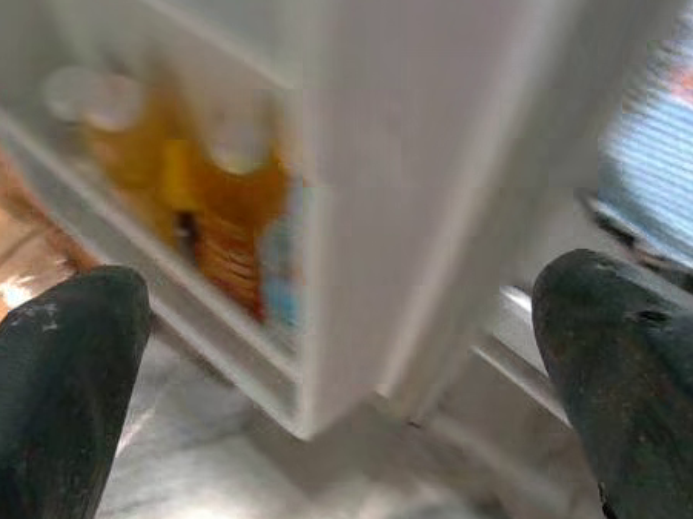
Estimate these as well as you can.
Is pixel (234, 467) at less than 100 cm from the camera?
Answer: yep
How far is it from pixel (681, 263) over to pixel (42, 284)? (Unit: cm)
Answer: 75 cm
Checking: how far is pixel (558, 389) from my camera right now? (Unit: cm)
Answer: 10 cm
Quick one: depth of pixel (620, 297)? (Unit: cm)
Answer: 8 cm
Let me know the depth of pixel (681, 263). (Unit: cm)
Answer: 38 cm
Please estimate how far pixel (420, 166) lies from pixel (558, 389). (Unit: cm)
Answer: 13 cm
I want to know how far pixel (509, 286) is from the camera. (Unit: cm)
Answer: 30 cm
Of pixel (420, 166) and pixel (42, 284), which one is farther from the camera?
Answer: pixel (42, 284)
